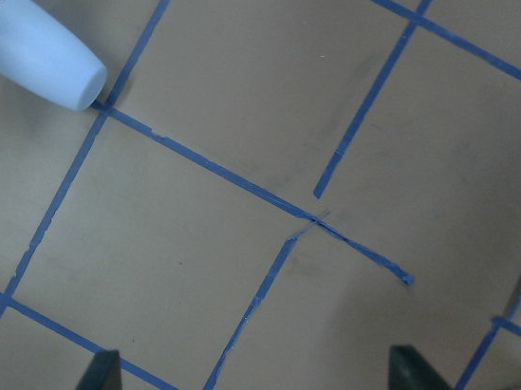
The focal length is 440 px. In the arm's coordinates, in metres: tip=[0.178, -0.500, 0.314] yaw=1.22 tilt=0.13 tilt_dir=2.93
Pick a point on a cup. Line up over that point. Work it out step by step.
Cup: at (22, 42)
Going straight down, the gripper lands at: (239, 260)
Gap right in the image ≈ -0.197 m
Gap up in the image ≈ 0.214 m
Image right, in the arm's axes = (cos(yaw), sin(yaw)) = (cos(1.22), sin(1.22)) = (0.344, 0.939)
Image up, in the arm's axes = (-sin(yaw), cos(yaw)) = (-0.939, 0.344)
Move = gap right * image right + gap up * image up = -0.197 * (0.344, 0.939) + 0.214 * (-0.939, 0.344) = (-0.269, -0.111) m
New position = tip + move = (0.178, -0.500) + (-0.269, -0.111) = (-0.091, -0.611) m
Distance to move = sqrt((-0.269)^2 + (-0.111)^2) = 0.291 m
Lined up to begin with (within 0.02 m)? 0.291 >= 0.02, so no
